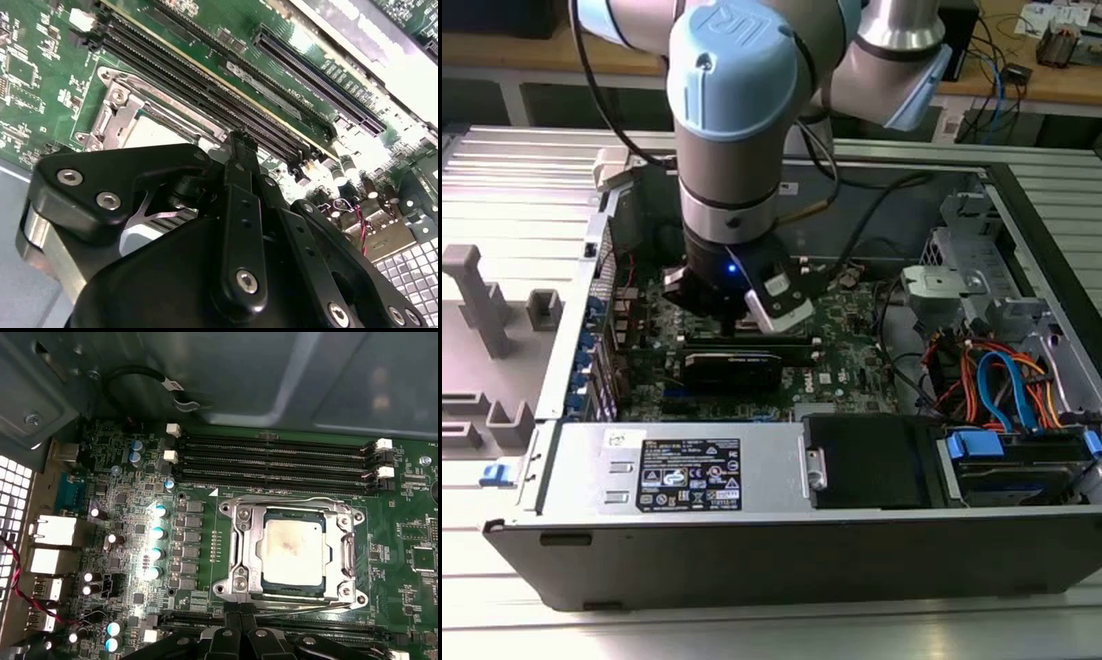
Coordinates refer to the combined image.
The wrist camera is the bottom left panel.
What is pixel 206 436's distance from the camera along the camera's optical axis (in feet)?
0.660

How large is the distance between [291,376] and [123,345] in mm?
92

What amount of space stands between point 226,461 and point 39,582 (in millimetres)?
145

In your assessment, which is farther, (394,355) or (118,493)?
(118,493)

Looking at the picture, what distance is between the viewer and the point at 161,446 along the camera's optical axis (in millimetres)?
202

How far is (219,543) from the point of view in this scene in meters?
0.187

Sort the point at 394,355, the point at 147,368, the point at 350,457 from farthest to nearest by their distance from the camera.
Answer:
the point at 350,457
the point at 147,368
the point at 394,355

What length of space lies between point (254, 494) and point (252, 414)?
0.058m

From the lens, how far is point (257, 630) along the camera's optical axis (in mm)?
109

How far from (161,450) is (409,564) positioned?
19.3 centimetres

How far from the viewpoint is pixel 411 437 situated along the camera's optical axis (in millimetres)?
202

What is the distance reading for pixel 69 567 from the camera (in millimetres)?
170

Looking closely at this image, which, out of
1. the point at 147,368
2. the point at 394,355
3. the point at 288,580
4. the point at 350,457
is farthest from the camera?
the point at 350,457

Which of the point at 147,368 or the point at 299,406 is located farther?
the point at 299,406

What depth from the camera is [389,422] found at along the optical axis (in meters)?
0.188

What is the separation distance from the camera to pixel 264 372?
152mm

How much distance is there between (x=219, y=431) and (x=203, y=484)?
43mm

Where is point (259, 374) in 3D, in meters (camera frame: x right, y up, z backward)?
(0.024, 0.072, -0.155)

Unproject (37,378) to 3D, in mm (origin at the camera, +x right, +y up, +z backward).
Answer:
(-82, 56, -122)

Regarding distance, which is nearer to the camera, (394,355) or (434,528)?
(394,355)

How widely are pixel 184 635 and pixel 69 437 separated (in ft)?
0.529

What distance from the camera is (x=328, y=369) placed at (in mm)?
141

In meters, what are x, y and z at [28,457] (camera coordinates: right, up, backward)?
(-0.110, 0.024, -0.155)
